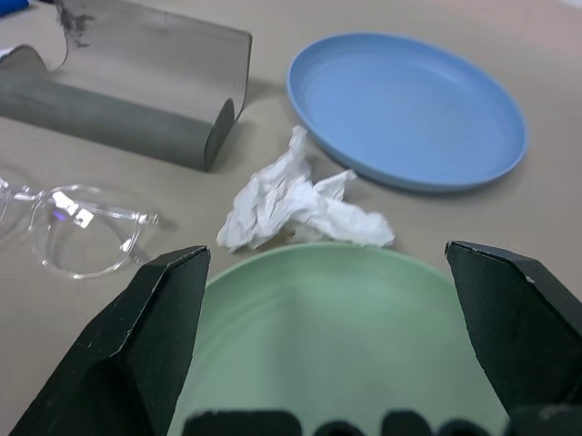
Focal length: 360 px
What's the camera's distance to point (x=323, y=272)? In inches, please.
Roughly 8 inches from the viewpoint.
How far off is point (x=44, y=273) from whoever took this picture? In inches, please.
7 inches, roughly.
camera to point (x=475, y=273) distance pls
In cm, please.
Roughly 9 centimetres from the viewpoint.
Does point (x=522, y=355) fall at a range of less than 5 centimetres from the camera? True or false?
false
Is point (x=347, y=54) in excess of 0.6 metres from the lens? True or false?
false
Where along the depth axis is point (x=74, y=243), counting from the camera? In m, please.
Point (x=74, y=243) sits about 0.20 metres away.
